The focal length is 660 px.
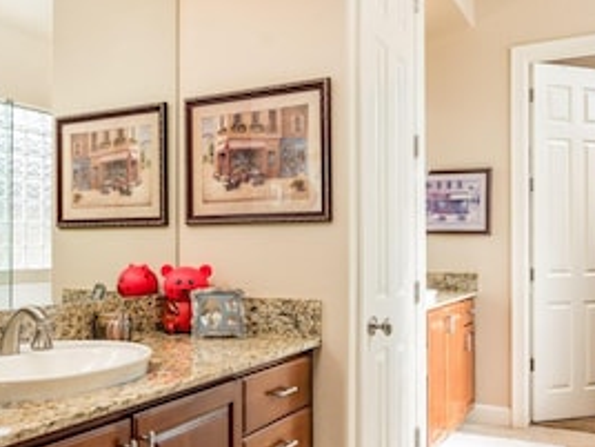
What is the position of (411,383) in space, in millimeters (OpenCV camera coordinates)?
(442, 647, 2679)

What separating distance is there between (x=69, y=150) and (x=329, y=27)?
91 cm

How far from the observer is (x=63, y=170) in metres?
2.04

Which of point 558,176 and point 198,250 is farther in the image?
point 558,176

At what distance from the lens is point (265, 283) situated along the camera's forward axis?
2206 mm

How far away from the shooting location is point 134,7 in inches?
90.5

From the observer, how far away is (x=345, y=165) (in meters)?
2.12

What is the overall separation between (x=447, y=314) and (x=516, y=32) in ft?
6.54

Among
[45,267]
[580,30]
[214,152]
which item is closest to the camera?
[45,267]

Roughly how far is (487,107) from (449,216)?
75 cm

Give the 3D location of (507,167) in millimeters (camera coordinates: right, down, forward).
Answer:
(1323, -335, 4605)

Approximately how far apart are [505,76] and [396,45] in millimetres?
2296

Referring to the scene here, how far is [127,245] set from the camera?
2230 millimetres

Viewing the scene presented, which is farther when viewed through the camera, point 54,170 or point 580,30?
point 580,30

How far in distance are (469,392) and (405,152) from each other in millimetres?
2351

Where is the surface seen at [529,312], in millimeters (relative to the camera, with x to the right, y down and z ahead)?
(1472, 600, 4525)

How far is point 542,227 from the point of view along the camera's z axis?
15.1 ft

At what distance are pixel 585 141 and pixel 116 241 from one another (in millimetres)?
3668

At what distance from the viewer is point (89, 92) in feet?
7.06

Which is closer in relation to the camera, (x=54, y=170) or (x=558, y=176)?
(x=54, y=170)

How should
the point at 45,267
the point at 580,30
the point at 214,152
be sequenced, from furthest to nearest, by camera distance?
the point at 580,30, the point at 214,152, the point at 45,267

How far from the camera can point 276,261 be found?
2196 millimetres

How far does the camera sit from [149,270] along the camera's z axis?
225 centimetres
